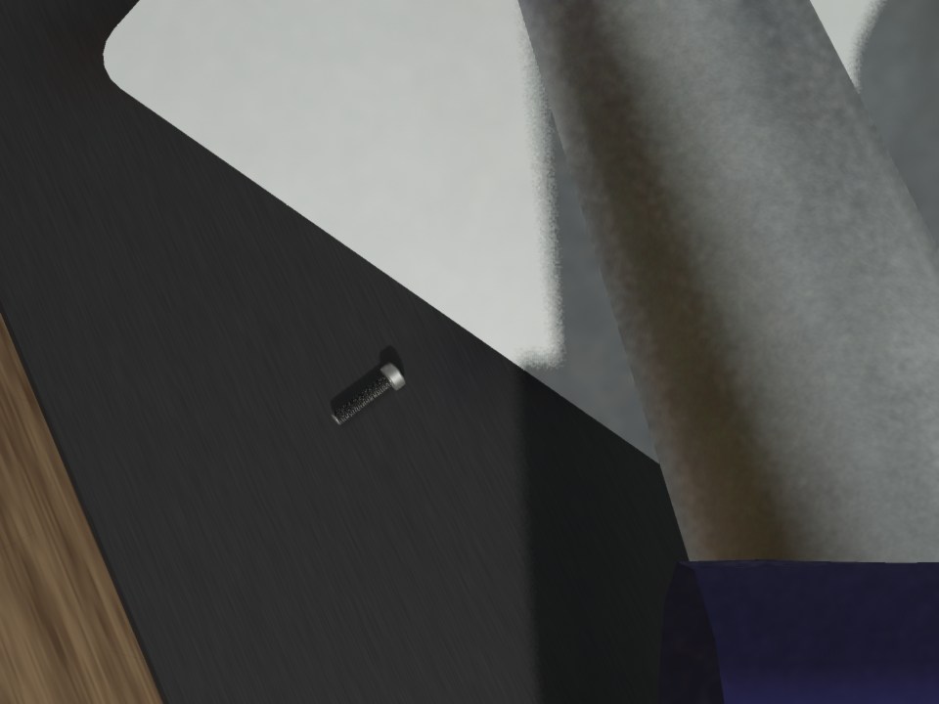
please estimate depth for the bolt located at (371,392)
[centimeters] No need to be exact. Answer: 56 cm
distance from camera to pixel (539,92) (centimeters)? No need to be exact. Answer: 60 cm
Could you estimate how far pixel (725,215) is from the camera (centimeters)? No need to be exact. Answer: 28 cm
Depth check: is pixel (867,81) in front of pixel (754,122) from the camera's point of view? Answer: Nope
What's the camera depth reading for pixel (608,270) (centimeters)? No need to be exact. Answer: 30 cm
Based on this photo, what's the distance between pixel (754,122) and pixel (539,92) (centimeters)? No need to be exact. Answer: 32 cm
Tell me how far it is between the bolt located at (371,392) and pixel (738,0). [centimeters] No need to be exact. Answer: 28 cm
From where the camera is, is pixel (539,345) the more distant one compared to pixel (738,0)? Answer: Yep
